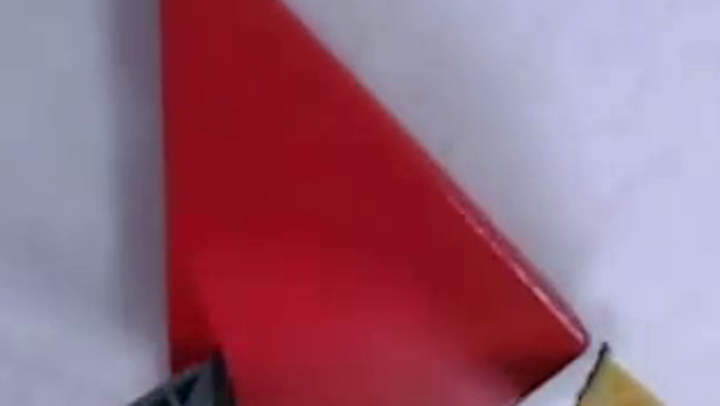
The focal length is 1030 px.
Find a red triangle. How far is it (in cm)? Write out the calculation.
Position in the image: (370, 311)
Edge pixels: (169, 271), (520, 256)
Span in pixels = sqrt((520 - 169)^2 + (271 - 256)^2) = 351 px
Actual span: about 4.1 cm
Distance = focal length * actual span / span in pixels = 1030 * 4.1 / 351 = 12.0 cm
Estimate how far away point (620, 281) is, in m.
0.124
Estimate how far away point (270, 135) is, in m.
0.113
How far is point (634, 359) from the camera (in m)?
0.128
